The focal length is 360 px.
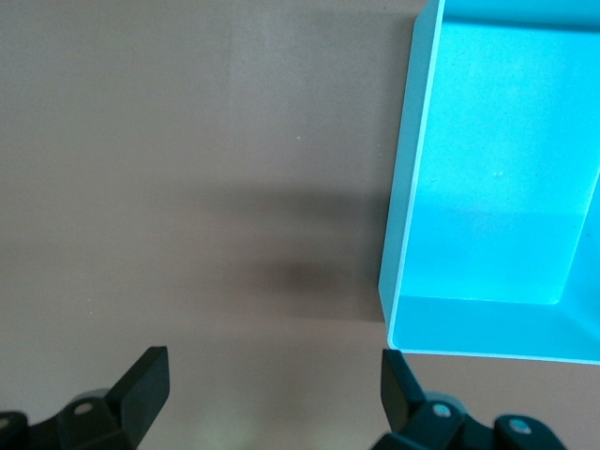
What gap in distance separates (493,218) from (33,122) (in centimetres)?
50.9

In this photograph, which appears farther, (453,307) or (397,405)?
(453,307)

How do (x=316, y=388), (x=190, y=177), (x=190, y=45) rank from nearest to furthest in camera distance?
(x=190, y=45), (x=190, y=177), (x=316, y=388)

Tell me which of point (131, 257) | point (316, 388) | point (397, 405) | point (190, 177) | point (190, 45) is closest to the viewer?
point (397, 405)

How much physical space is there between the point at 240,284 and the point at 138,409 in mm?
309

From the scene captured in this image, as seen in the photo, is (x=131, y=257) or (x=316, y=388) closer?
(x=131, y=257)

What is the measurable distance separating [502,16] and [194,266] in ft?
1.332

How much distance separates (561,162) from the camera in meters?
0.385

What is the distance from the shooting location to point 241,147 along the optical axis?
385 millimetres

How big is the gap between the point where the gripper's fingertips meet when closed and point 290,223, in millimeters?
253

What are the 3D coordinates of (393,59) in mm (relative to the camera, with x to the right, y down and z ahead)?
(91, -166, 359)

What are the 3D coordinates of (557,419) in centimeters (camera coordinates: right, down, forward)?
(34.1, 25.8, 48.1)

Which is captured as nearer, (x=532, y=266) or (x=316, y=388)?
(x=532, y=266)

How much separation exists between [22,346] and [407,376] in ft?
1.726

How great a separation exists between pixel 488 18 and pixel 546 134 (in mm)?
133

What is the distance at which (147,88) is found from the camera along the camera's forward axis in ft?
1.211

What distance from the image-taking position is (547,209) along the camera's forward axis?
39.9 centimetres

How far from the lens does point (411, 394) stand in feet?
0.375

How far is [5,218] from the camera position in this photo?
41.0 centimetres

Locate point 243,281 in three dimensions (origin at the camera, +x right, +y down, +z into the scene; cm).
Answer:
(-7.0, 6.5, 42.9)

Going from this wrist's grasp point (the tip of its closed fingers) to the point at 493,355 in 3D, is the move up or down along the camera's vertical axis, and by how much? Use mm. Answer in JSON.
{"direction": "down", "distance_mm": 61}

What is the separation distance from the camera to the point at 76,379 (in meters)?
0.472

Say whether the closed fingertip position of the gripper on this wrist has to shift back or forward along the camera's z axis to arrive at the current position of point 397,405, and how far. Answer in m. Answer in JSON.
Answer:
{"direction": "back", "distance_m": 0.042}

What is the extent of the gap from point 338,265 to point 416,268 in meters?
0.090

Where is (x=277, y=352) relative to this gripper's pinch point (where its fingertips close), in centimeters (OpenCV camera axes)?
(-2.1, 10.0, 29.3)

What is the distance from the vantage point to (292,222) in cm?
40.8

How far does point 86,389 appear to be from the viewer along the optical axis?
1.566 ft
